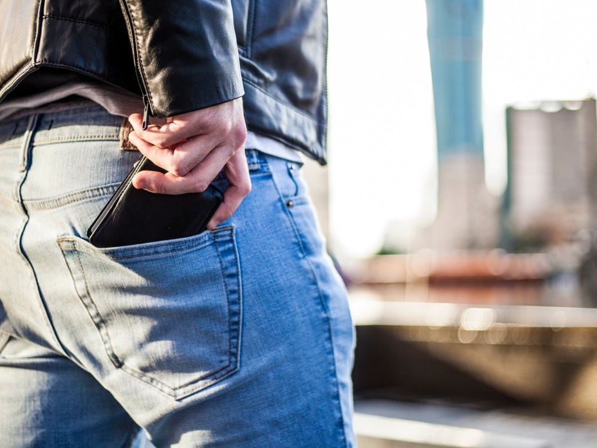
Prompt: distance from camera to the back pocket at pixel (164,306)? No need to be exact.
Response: approx. 826 millimetres

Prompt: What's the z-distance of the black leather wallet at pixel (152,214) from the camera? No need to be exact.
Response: approx. 817 millimetres

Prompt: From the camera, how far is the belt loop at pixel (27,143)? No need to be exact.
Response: approx. 880 millimetres

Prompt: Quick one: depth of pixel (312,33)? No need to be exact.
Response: approx. 963 millimetres

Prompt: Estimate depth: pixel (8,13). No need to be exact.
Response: approx. 863 millimetres

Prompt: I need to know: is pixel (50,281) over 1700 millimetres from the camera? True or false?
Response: false

